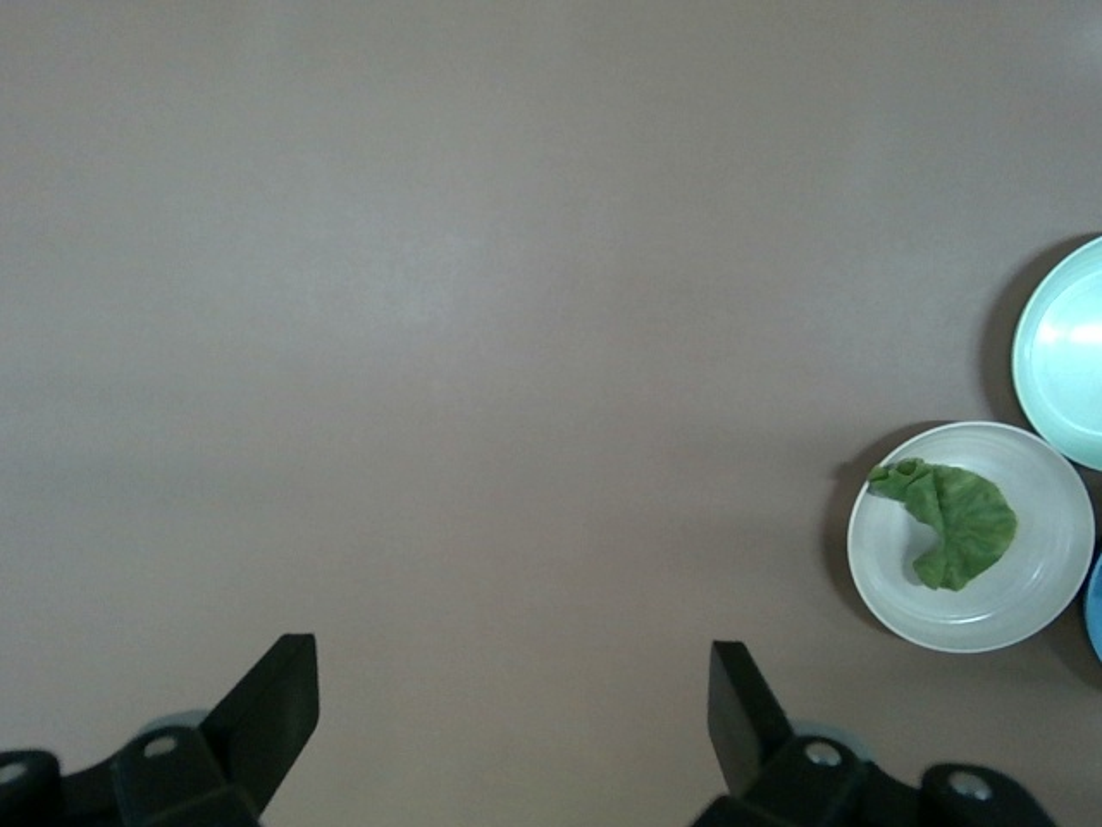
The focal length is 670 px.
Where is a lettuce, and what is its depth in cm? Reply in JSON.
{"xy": [953, 522], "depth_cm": 55.7}
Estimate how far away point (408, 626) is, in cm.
62.4
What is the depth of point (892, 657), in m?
0.594
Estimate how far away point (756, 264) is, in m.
0.565
